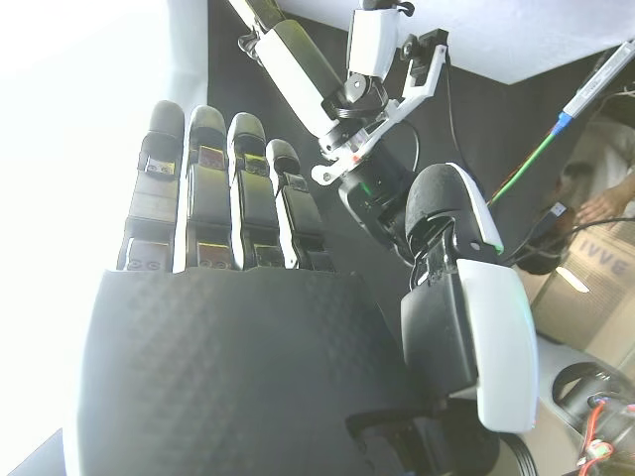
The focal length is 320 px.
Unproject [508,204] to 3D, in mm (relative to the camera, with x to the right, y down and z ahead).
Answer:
(662, -178, 1085)

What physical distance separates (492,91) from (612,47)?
0.592 m

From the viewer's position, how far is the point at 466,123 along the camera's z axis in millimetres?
946

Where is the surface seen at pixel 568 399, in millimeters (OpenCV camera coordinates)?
(336, 194, 406)

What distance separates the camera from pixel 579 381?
0.406 metres

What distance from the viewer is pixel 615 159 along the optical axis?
1.225 metres

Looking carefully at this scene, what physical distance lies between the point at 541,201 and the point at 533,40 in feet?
2.658

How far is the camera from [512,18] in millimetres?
394

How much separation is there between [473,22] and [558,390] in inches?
21.54

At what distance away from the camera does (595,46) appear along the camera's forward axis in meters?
0.388

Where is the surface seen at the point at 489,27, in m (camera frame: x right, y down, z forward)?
(0.252, -0.338, 0.445)

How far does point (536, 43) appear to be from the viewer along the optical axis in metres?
0.447

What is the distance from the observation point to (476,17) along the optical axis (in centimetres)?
42.9

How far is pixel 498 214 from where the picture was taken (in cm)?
110.2

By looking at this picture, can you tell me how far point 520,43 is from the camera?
1.537ft
